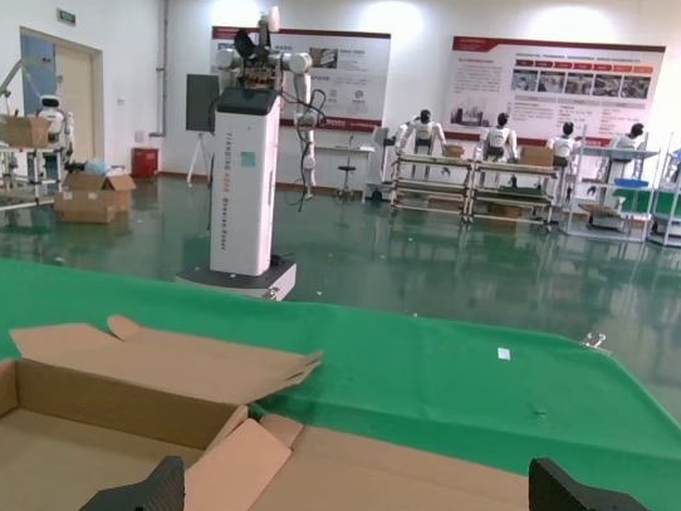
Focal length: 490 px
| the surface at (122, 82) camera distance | 6.40 m |
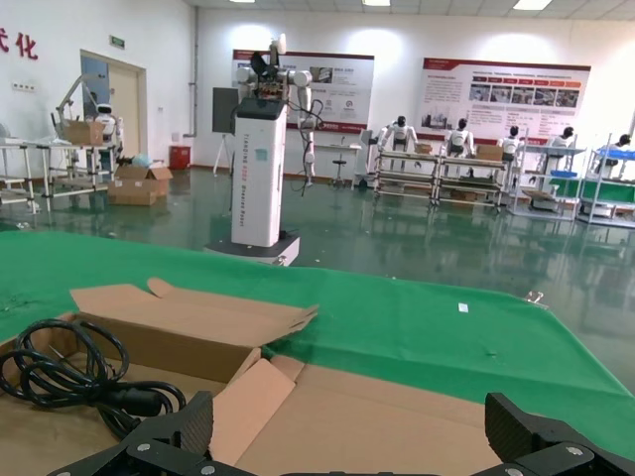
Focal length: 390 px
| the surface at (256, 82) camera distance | 2.53 m |
